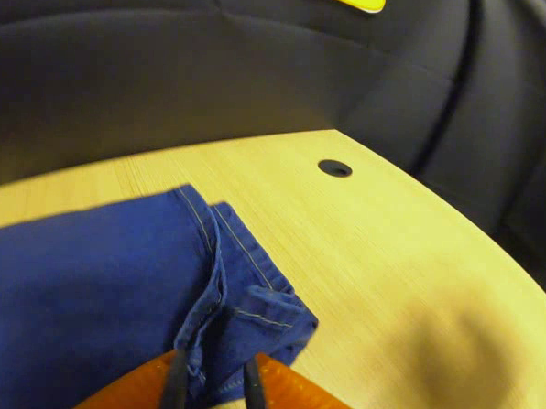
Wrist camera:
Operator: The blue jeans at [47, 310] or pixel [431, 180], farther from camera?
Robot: Pixel [431, 180] is further.
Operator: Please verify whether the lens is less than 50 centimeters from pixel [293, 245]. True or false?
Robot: True.
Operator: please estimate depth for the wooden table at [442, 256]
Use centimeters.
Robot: The wooden table at [442, 256] sits about 32.9 centimeters away.
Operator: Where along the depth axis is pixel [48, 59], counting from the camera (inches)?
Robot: Its depth is about 7.6 inches.
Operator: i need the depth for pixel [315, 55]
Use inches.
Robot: 14.8 inches from the camera.
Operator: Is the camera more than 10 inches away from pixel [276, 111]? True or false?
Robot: True.
